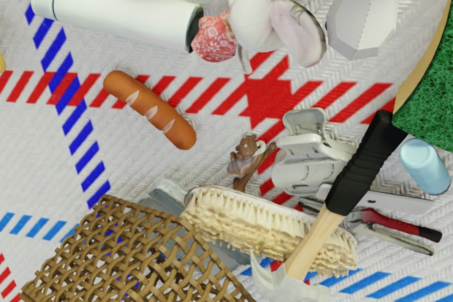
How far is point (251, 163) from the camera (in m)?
0.880
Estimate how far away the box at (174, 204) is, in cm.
102.7
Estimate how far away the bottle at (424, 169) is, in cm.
75.7
